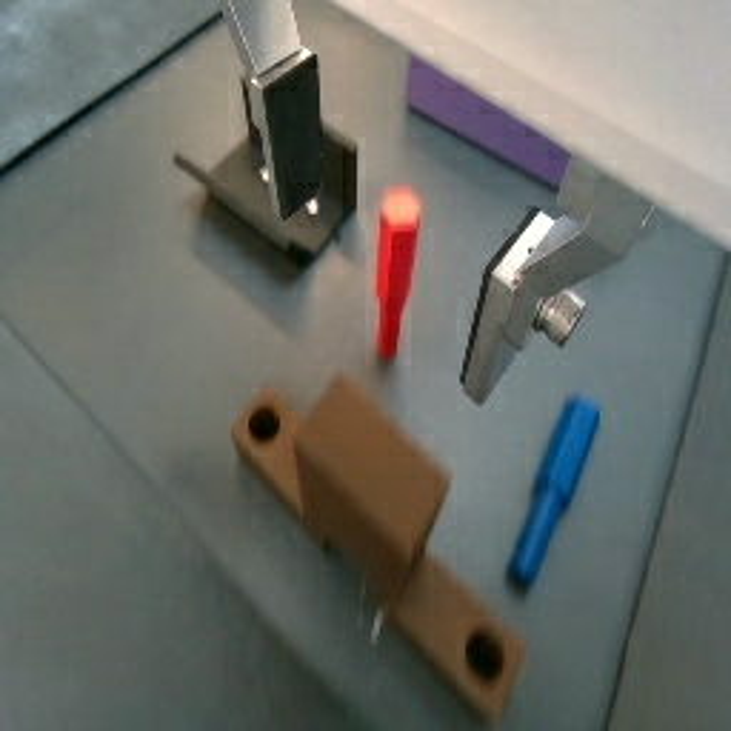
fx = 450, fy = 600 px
Query: Okay, how far behind the spot at pixel x=572, y=418 does the spot at pixel x=269, y=341 sit, in centimetres? Tell me briefly.
Result: Roughly 4.4 cm.
Query: Camera distance of the spot at pixel x=635, y=543, in centimetres? Tell me briefly.
Result: About 27.0 cm from the camera.
Query: Guess how far the spot at pixel x=329, y=112 is from the lens. Report lengths in centimetres. Tell me briefly.
Result: I'd estimate 43.8 cm.
Query: How far off is the spot at pixel x=375, y=469 from whoever took this picture, in centimetres? Tell me briefly.
Result: Looks like 17.8 cm.
Query: The spot at pixel x=144, y=335 — depth, in centimetres? Tell me briefly.
Result: 32.5 cm from the camera.
Query: What is the distance between the camera and the spot at pixel x=138, y=272, in centimetres? Tell me briefly.
Result: 35.0 cm.
